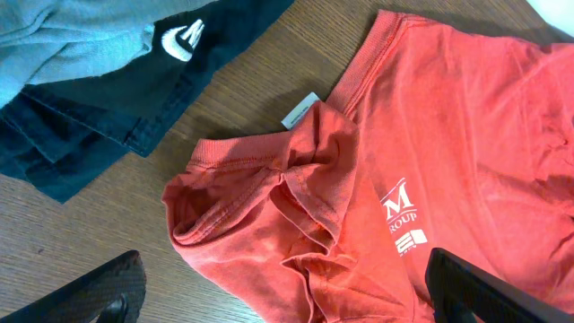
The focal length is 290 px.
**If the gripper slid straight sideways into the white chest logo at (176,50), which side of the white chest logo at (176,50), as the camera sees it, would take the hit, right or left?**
Right

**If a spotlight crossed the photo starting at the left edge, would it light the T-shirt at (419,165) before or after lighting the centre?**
After

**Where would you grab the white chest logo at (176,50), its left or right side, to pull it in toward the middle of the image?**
Right

